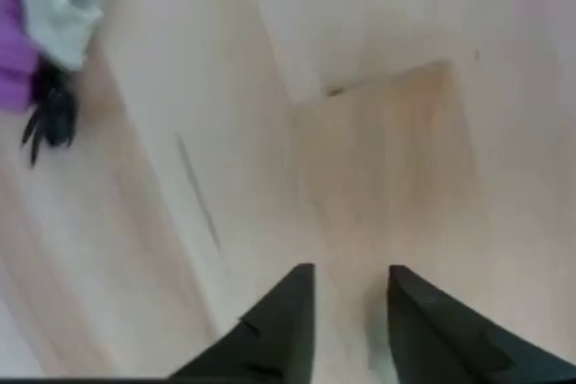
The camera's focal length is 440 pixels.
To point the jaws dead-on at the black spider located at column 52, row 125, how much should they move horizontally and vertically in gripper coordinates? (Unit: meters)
0.086 m to the left, 0.036 m up
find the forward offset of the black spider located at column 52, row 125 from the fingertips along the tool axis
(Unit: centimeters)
3.0 cm
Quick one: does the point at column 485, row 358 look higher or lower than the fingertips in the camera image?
lower
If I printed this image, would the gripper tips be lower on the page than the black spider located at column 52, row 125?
yes
